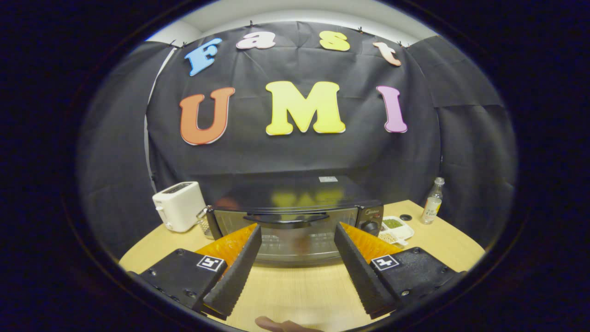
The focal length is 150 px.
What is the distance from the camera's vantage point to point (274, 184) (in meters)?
0.385

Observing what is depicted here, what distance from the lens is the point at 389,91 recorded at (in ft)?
1.882

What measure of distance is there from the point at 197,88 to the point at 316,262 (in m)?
0.962

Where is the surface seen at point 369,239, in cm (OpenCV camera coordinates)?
(5.9, 6.7, 10.0)

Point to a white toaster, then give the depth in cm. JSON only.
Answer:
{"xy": [178, 205], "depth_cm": 36.8}

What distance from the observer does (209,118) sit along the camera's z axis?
0.565 metres

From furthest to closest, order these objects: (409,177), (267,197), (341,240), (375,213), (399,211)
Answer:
(409,177) → (399,211) → (267,197) → (375,213) → (341,240)

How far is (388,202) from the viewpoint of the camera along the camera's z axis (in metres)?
0.678

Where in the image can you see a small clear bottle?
(432, 202)

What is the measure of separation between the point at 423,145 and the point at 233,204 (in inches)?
37.80

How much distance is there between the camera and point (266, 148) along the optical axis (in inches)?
23.99

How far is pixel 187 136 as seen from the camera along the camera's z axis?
0.562 meters

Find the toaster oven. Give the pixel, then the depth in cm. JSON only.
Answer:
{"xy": [295, 216], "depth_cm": 22.3}

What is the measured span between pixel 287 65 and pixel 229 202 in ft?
2.388

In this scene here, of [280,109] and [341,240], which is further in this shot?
[280,109]

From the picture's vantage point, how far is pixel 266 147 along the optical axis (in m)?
0.609

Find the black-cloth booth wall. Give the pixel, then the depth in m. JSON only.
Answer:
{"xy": [295, 151], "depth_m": 0.618}

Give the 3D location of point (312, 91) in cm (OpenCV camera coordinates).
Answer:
(6.0, -40.9, 59.1)

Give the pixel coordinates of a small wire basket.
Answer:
(203, 222)

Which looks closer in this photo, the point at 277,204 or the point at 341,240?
the point at 341,240

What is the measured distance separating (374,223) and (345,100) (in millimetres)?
613

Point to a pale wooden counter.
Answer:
[295, 291]

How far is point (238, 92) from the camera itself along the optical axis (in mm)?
561
